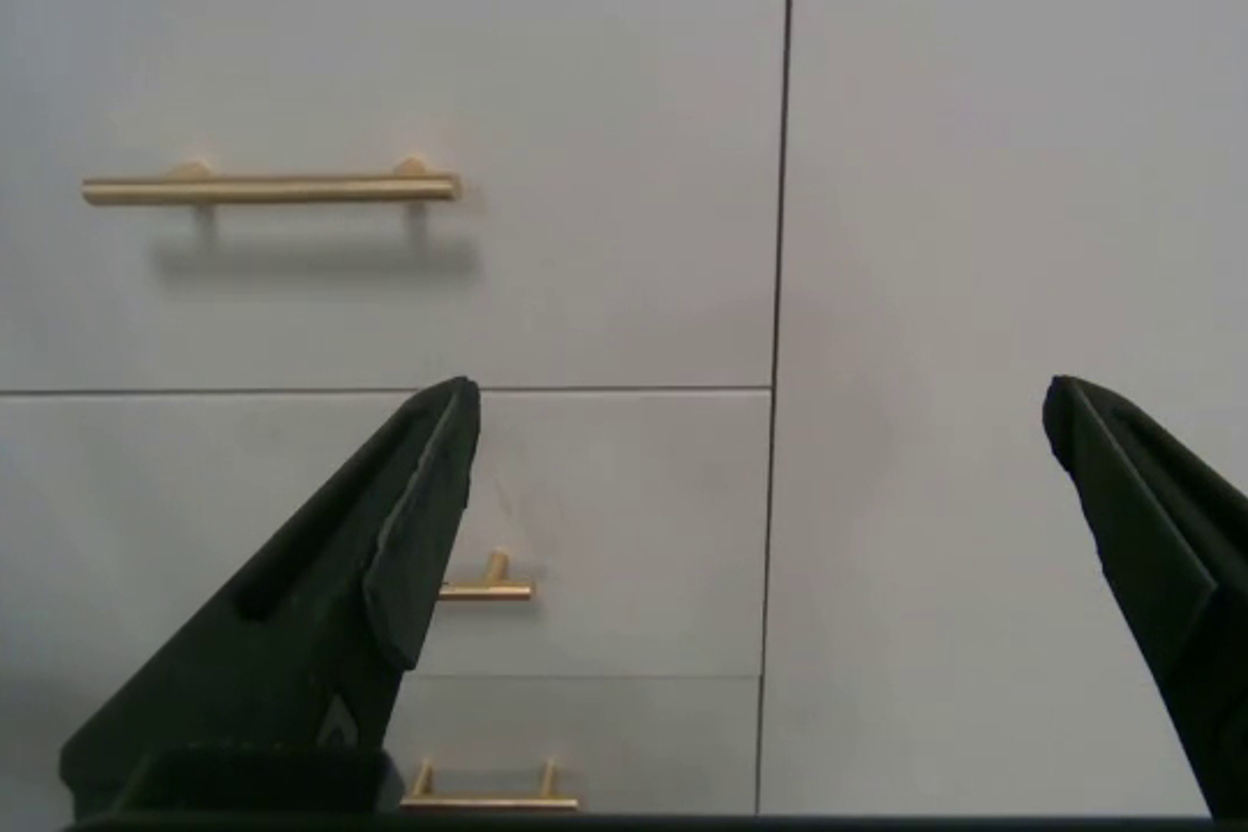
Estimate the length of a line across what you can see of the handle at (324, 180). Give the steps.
Physical size ≈ 14.7 cm
Edges: (84, 184), (458, 179)
Size in pixels = √((458 - 84)² + (184 - 179)²) = 374 px
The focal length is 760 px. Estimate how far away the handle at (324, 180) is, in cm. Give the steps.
Distance = focal length × physical size / size in pixels = 760 × 14.7 / 374 = 29.9 cm
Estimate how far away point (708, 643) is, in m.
0.486
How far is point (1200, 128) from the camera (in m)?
0.328
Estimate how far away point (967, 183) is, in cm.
33.8
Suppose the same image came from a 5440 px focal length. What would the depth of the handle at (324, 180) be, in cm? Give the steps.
Distance = focal length × physical size / size in pixels = 5440 × 14.7 / 374 = 213.8 cm
